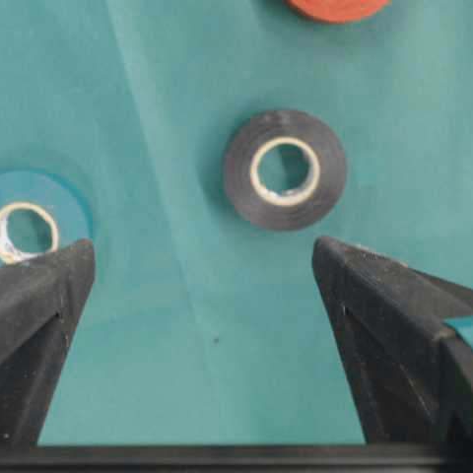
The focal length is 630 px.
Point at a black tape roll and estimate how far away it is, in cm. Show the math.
Location: (298, 207)
Endpoints: (224, 170), (346, 170)
Apparent size = 346 - 224 = 122 px
Real size ~ 6.6 cm
Depth = focal length * real size / apparent size = 630 * 6.6 / 122 = 34.1 cm
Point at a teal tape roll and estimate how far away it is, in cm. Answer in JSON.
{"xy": [41, 192], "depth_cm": 34.1}
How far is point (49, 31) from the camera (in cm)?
33.9
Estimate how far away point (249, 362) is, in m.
0.38
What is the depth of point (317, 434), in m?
0.40
